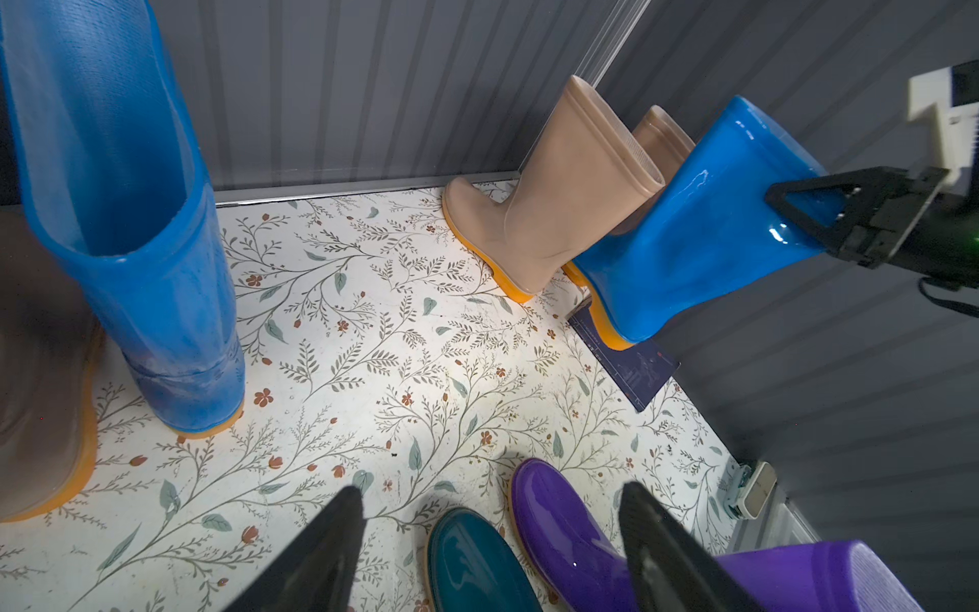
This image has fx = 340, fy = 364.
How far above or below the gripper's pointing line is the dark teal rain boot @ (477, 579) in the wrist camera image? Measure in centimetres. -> 24.6 cm down
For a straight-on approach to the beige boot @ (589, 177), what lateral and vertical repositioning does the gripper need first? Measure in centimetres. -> 12.0 cm to the right; 3.1 cm up
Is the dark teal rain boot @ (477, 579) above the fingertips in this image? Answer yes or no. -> No
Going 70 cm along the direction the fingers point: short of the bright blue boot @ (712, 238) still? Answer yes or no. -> No
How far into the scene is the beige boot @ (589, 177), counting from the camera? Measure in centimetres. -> About 40.7 cm
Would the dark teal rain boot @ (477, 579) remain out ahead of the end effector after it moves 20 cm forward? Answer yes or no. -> No
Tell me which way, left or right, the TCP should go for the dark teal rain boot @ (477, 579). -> Left
